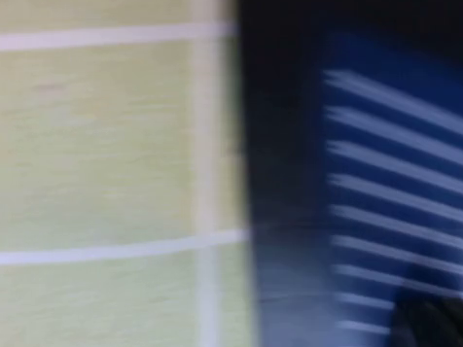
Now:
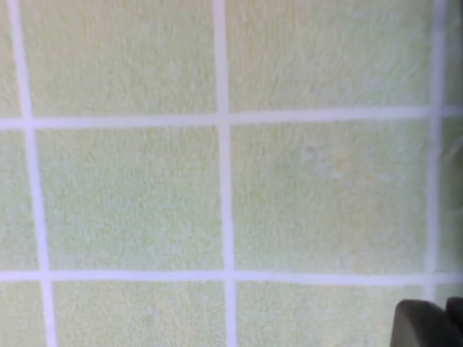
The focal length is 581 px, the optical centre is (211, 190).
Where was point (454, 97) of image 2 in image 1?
[215, 11]
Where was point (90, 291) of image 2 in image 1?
out of view
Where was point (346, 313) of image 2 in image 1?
[114, 293]
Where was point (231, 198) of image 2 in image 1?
out of view
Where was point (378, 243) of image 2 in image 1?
[143, 204]
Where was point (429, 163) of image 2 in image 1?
[193, 99]
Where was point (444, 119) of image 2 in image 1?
[205, 40]
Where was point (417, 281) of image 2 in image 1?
[195, 246]
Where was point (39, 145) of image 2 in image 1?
out of view
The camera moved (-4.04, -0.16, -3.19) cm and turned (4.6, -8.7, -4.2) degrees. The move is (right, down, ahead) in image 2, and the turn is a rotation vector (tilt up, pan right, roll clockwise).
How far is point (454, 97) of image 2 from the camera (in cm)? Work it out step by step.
In image 1: (215, 11)
Lens distortion: small
Corrected for the turn = (215, 11) rotated by (-4.6, 8.7, 4.2) degrees = (314, 63)
Disparity in x = 314 - 454 = -140 px
Pixels from centre = 314 - 211 = 103 px
Depth = (focal length * move right - pixels from centre * move ahead) / disparity = (581 * (-4.04) - 103 * (-3.19)) / (-140) = (-2347.24 - (-328.57)) / (-140) = -2018.67 / (-140) = 14.4 cm
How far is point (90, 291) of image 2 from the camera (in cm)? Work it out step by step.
In image 1: out of view, so can't triangulate
Depth ≈ 16.5 cm
